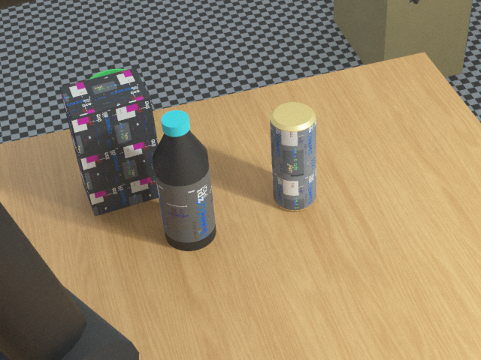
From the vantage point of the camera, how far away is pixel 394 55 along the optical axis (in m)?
2.40

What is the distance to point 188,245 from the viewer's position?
3.408 feet

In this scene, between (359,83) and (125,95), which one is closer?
(125,95)

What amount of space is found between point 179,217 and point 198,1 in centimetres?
198.8

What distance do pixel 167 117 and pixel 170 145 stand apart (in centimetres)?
3.1

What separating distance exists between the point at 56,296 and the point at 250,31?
6.920 feet

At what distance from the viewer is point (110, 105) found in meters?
1.00

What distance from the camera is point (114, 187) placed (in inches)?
42.50

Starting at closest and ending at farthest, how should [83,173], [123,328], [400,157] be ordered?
[123,328]
[83,173]
[400,157]

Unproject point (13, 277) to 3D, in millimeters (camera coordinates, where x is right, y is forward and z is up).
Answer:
(-169, 656, -73)

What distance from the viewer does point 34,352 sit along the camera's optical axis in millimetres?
723

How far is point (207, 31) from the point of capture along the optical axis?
2757mm

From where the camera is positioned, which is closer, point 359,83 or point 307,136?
point 307,136

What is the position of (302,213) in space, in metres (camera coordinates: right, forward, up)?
(0.076, 1.081, -0.041)

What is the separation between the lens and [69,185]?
1.14m

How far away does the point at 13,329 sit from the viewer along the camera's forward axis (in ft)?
2.27

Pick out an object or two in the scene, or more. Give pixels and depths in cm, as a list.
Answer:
- can (293, 155): 101.9 cm

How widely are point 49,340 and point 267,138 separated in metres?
0.54
